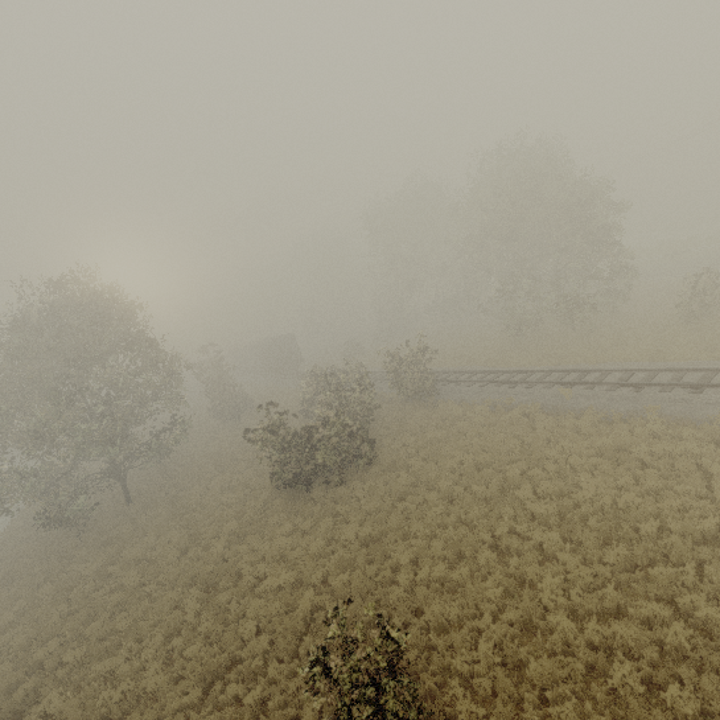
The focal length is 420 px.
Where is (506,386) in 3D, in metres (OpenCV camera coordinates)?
(8.18, 1.43, 23.77)

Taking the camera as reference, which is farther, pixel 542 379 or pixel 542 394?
pixel 542 379

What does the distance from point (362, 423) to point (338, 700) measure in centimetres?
1662

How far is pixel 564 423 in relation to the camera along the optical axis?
18.2 metres

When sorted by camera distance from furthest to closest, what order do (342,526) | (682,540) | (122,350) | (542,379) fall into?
(122,350)
(542,379)
(342,526)
(682,540)

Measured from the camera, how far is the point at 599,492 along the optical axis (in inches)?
536

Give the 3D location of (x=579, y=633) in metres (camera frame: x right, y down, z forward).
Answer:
(4.70, 5.84, 9.40)

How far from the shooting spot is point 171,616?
14.4 metres

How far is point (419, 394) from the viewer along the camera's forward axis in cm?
2826

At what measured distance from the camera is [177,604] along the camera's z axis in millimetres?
15590

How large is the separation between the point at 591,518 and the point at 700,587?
310 cm

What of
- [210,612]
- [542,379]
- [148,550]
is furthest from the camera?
[542,379]

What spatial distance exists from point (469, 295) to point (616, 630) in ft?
106

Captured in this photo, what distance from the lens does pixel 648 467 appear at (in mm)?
14387

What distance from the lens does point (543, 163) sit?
27593mm

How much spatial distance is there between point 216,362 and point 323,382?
13.2 m

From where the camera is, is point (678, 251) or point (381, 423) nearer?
point (381, 423)

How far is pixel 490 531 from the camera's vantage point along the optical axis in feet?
45.8

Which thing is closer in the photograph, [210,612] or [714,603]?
[714,603]

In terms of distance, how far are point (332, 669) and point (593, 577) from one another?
23.1 feet

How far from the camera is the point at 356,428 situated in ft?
64.5
